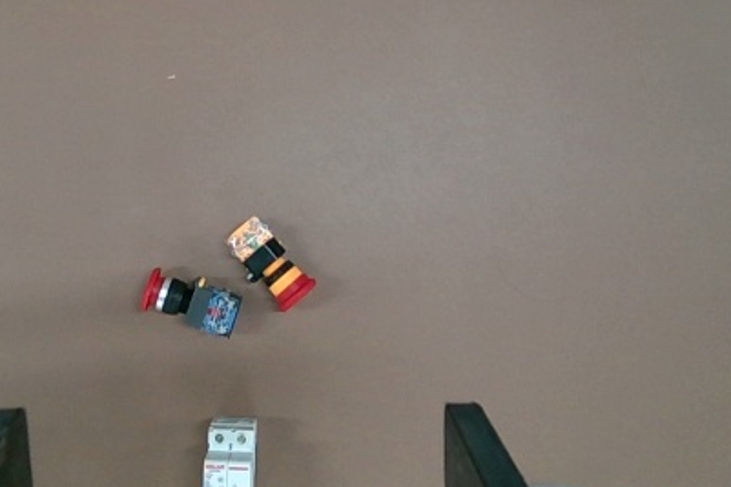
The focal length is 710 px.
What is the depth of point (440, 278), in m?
0.59
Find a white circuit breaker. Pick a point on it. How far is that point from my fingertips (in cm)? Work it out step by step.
Where the fingertips would meet: pixel (236, 418), depth: about 16.4 cm
White circuit breaker: pixel (230, 473), depth: about 52.4 cm
Forward = object depth - fingertip depth = 52.4 - 16.4 = 36.0 cm
Right of the fingertips: about -2.8 cm
Down from the fingertips: about 17.3 cm
Total distance = sqrt(forward^2 + right^2 + down^2) = sqrt(36.0^2 + (-2.8)^2 + 17.3^2) = 40.0 cm
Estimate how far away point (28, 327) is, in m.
0.60
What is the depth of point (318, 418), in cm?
58.7
